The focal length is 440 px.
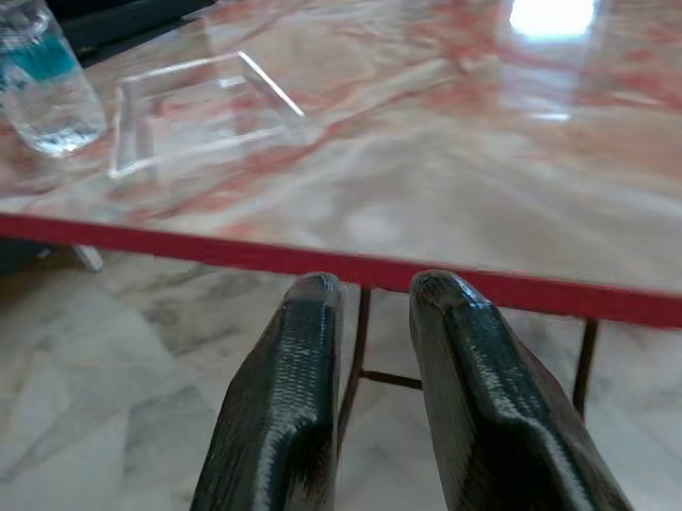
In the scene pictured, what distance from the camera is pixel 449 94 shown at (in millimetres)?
309

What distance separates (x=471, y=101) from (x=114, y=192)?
0.23 meters

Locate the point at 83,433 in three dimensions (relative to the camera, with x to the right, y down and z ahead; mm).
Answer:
(-554, 390, 934)

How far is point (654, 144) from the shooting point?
0.743ft

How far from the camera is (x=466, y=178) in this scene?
22.0 centimetres

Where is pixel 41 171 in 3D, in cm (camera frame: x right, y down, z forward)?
(-19.5, -5.3, 28.3)

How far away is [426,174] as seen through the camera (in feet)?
0.74

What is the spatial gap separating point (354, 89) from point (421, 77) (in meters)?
0.06

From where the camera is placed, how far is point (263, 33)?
529 millimetres

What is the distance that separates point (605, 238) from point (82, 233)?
26.0 cm

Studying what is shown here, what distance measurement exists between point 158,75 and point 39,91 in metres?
0.15

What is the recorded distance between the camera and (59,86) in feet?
0.96

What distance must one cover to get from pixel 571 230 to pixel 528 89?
16.1 cm

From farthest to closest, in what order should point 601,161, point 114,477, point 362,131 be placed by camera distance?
point 114,477, point 362,131, point 601,161

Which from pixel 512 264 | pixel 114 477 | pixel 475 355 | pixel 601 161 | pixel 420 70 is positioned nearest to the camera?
pixel 475 355

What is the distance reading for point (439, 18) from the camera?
0.49 meters

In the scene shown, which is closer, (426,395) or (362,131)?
(426,395)

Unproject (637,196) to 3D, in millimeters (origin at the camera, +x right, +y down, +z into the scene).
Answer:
(133, -25, 194)

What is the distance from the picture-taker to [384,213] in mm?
204

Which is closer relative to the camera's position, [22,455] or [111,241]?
[111,241]

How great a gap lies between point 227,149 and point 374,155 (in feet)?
0.31

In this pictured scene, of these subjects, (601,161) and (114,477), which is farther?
(114,477)

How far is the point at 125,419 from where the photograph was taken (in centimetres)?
95.0
